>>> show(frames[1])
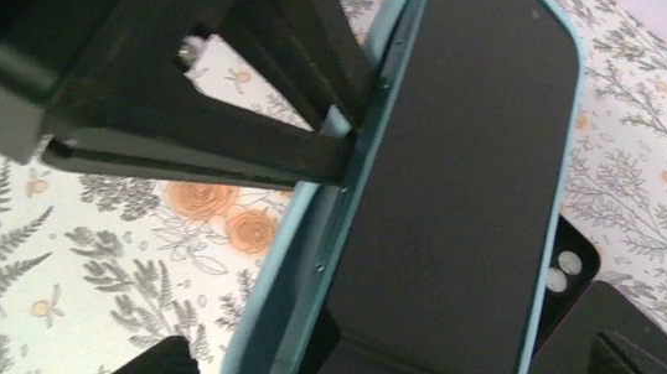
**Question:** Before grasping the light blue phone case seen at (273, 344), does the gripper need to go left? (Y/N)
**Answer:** Y

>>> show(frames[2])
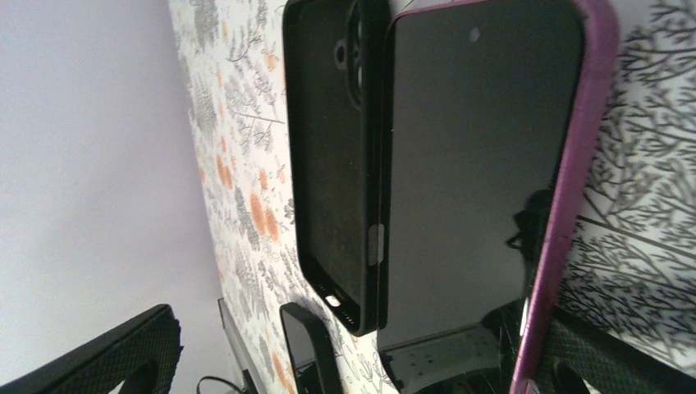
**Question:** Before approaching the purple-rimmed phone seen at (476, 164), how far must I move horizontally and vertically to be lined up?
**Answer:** right by 3.0 centimeters, then up by 4.1 centimeters

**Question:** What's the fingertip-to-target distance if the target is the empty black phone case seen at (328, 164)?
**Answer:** 9.3 centimeters

